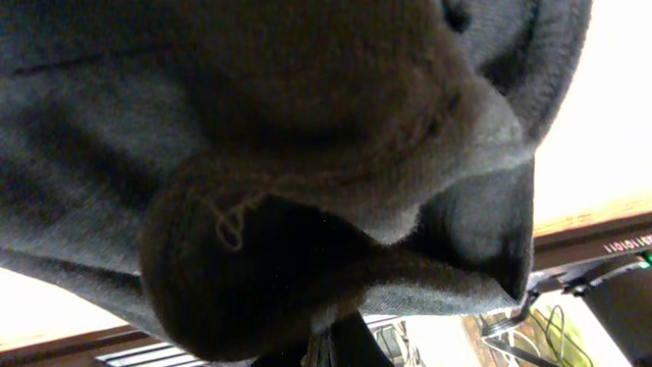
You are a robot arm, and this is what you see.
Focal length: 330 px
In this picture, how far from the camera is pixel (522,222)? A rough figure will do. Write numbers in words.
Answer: Thirteen centimetres.
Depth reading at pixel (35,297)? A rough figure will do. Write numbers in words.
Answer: Twenty centimetres.
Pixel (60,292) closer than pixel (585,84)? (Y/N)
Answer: N.
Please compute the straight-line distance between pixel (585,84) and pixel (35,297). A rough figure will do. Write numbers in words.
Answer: Thirty-three centimetres.
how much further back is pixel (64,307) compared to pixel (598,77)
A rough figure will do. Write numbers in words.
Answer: Six centimetres.
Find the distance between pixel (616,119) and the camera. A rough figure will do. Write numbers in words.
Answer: Eighteen centimetres.
